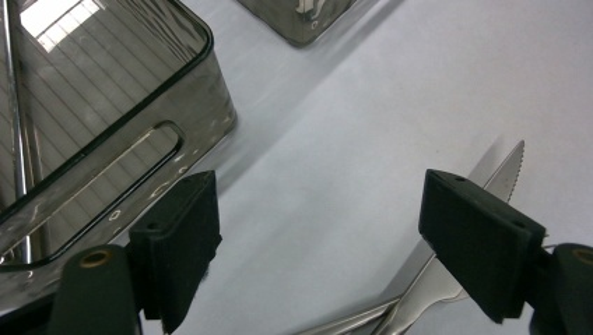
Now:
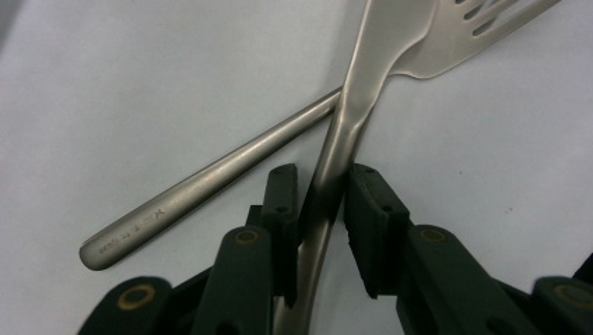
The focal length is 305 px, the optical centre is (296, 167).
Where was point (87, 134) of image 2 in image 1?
[222, 291]
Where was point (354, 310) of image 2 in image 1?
out of view
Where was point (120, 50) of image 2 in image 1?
[260, 243]
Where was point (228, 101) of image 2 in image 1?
[320, 289]
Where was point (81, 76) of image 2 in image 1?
[231, 253]
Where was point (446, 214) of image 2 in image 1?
out of view
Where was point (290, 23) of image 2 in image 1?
[366, 249]
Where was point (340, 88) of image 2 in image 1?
[392, 296]
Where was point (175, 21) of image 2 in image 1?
[298, 233]
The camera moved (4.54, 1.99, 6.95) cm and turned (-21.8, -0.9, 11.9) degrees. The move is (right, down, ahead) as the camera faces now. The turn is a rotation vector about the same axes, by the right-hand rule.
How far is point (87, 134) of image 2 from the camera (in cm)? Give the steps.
Match in image 1: (222, 291)
Lens distortion: small
With the camera's turn undone = (222, 291) rotated by (21.8, 0.9, -11.9) degrees = (246, 180)
Disparity in x = 246 − 87 = 159 px
Pixels from centre = 246 − 296 = -50 px
Depth = (focal length × move right − pixels from centre × move ahead) ÷ disparity = (305 × 4.54 − (-50) × 6.95) ÷ 159 = (1384.7 − (-347.5)) ÷ 159 = 1732.2 ÷ 159 = 10.9 cm
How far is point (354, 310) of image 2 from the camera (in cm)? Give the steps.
Match in image 1: out of view, so can't triangulate
Estimated depth ≈ 11.4 cm
